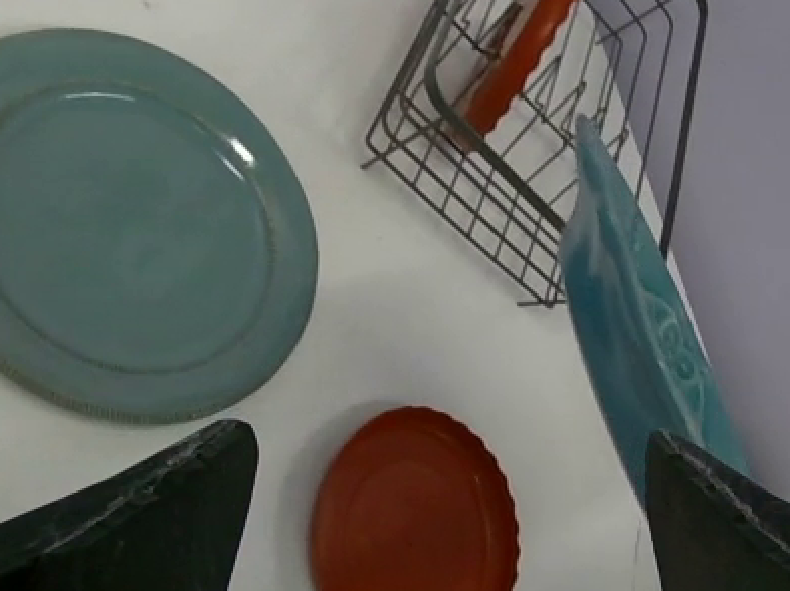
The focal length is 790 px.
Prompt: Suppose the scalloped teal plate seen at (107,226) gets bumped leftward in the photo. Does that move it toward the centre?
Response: No

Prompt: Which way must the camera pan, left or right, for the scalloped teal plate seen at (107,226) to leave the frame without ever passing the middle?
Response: Right

